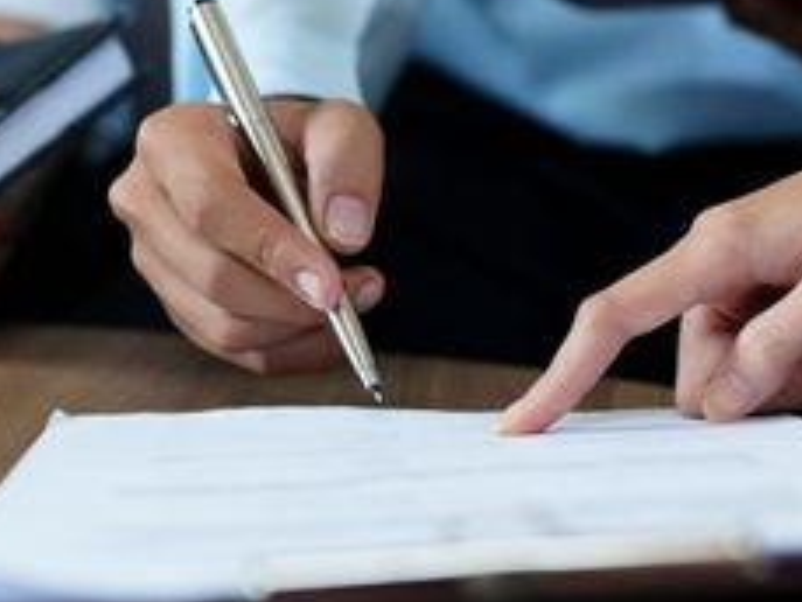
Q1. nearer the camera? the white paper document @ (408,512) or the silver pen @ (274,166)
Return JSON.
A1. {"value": "white paper document"}

